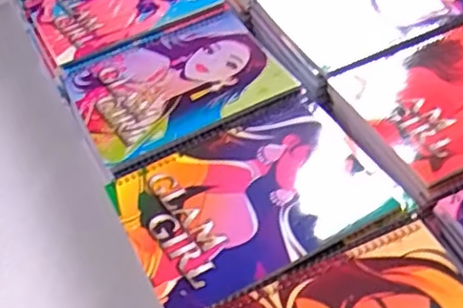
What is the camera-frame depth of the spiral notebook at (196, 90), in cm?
62.7
